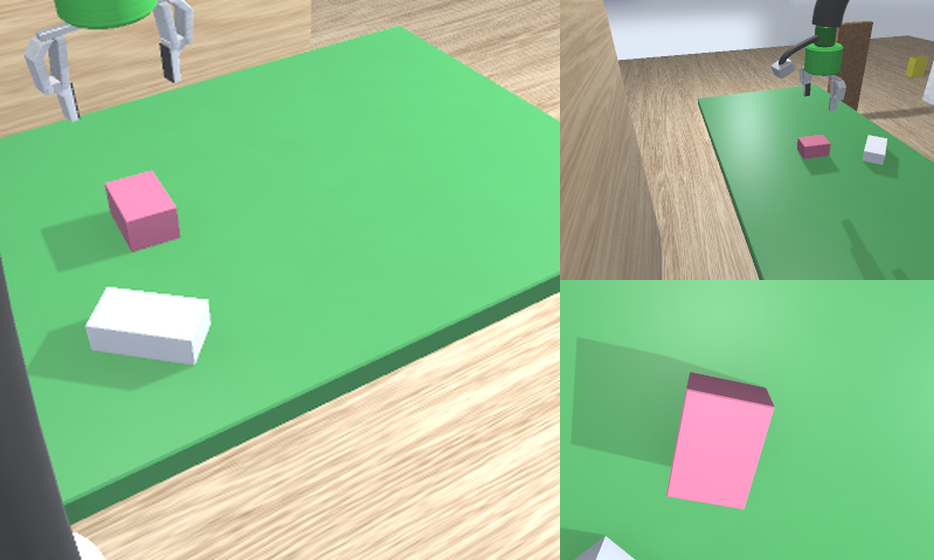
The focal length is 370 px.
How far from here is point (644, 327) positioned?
0.224 meters

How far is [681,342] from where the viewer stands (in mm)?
229

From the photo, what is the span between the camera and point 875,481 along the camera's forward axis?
280mm

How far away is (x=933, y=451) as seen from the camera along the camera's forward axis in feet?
0.902

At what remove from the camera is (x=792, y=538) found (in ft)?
0.966

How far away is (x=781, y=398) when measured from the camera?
0.249 meters

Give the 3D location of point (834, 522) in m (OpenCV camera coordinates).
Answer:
(0.068, 0.081, 0.292)

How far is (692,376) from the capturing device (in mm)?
228

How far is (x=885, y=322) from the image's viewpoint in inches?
9.32

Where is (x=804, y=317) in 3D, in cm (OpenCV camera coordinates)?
(3.4, -6.3, 23.1)

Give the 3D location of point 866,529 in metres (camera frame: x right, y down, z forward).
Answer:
(0.095, 0.088, 0.297)

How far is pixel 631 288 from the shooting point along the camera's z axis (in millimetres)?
215
